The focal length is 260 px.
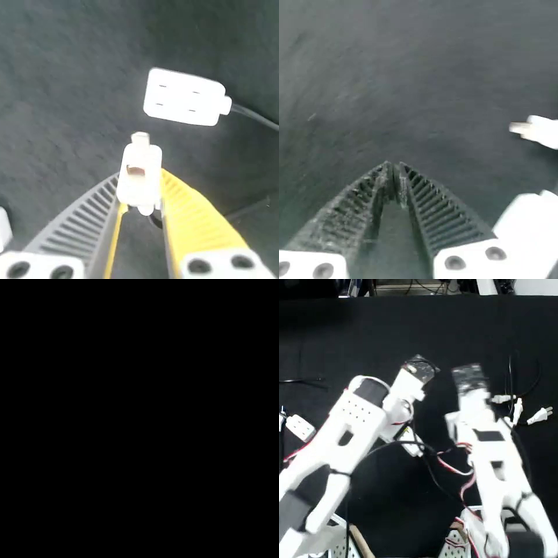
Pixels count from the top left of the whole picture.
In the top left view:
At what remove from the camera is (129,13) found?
172 mm

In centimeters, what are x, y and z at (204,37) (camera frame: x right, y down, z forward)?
(4.3, -6.8, 17.4)

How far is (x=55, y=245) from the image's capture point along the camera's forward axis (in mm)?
80

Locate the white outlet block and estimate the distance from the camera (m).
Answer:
(183, 105), 0.171 m

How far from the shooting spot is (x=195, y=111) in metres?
0.17

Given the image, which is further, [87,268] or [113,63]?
[113,63]

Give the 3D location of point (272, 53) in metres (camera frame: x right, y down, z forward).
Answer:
(0.089, -0.057, 0.175)

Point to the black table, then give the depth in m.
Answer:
(49, 87), 0.191 m

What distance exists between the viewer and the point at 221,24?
0.560ft

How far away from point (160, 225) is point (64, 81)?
13.7 centimetres

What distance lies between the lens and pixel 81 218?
3.64 inches

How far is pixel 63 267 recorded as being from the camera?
69mm

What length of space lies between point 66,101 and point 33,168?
0.204ft

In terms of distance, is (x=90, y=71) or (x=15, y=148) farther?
(x=15, y=148)

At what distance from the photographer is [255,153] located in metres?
0.20

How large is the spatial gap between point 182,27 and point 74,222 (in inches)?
5.53

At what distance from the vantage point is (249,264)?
0.07 meters

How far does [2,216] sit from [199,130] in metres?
0.17

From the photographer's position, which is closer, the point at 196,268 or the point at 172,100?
the point at 196,268
